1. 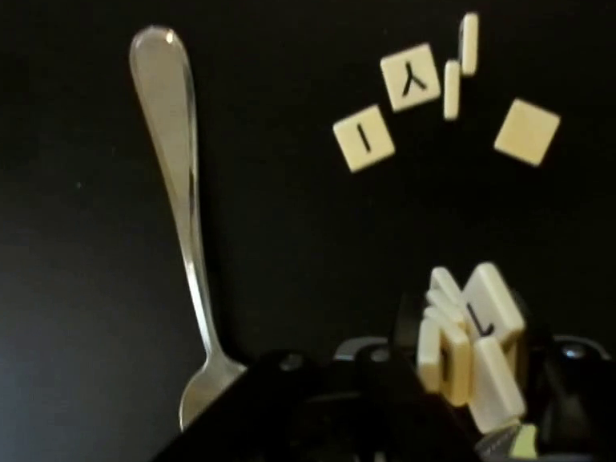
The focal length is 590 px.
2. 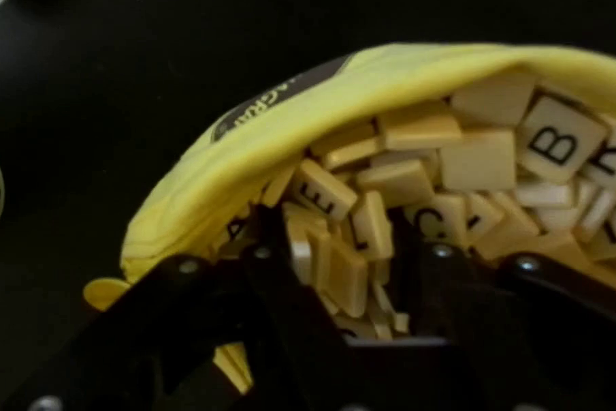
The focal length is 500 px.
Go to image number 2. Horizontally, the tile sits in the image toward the right.
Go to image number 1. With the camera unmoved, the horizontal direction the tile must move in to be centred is left.
